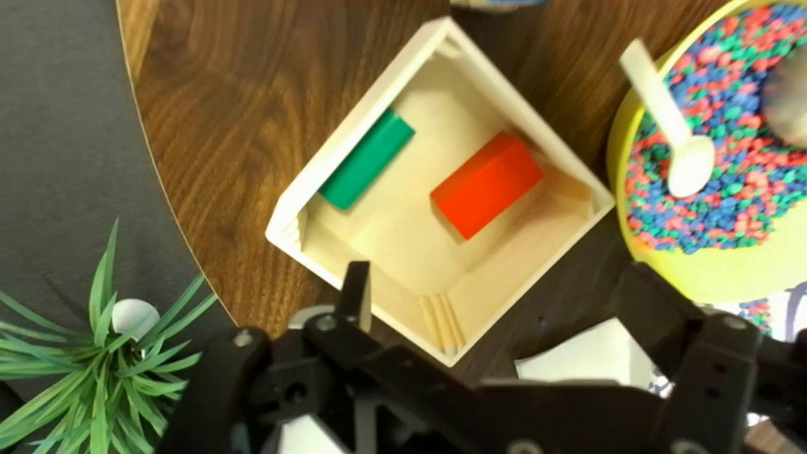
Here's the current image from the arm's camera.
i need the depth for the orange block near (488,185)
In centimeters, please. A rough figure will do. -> 28 centimeters or so.
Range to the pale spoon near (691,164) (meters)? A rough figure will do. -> It's roughly 0.28 meters from the lens.
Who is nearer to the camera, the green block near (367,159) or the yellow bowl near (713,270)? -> Going with the green block.
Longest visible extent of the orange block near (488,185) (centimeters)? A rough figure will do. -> Best guess, 6 centimeters.
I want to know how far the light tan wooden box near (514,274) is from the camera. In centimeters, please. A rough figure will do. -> Its depth is about 27 centimeters.
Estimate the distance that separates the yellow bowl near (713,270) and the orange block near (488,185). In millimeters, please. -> Approximately 158 millimeters.
